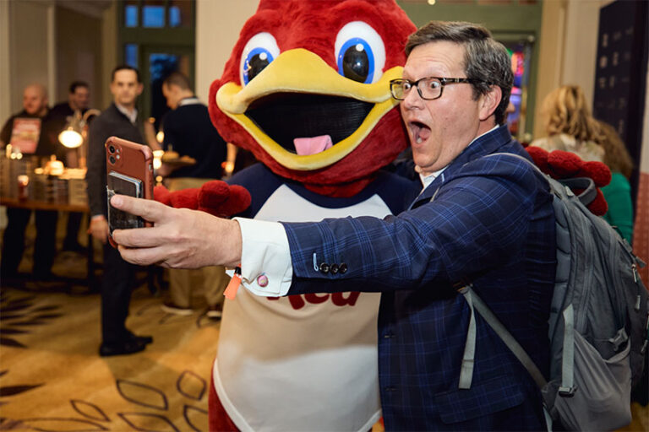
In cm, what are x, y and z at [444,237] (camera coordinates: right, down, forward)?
(20, 4, 102)

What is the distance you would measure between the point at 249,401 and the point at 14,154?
4.16m

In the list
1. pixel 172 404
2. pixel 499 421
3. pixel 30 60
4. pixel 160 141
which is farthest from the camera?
pixel 30 60

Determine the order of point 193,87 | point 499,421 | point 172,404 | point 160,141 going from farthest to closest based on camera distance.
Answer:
point 193,87 → point 160,141 → point 172,404 → point 499,421

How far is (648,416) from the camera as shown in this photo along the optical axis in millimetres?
2928

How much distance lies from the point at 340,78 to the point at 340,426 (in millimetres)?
891

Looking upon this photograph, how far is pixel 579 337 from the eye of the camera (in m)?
1.27

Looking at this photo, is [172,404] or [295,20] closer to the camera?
[295,20]

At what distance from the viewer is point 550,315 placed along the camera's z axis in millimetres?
1309

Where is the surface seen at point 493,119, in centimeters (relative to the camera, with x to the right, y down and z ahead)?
(37, -21, 134)

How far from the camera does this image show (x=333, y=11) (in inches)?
61.9

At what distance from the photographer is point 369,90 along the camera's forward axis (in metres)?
1.53

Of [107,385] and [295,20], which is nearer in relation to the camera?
[295,20]

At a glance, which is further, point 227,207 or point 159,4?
point 159,4

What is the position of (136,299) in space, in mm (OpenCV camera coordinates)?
(-1411, 631, 4586)

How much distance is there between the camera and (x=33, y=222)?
7953mm

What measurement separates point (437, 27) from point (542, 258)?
1.74ft

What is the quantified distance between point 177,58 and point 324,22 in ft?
28.7

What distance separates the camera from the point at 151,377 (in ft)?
10.5

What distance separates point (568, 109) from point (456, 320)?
2.25 m

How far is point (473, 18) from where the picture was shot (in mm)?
6996

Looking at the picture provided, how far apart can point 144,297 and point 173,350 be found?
3.87 feet

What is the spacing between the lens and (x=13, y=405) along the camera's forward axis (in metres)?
2.83
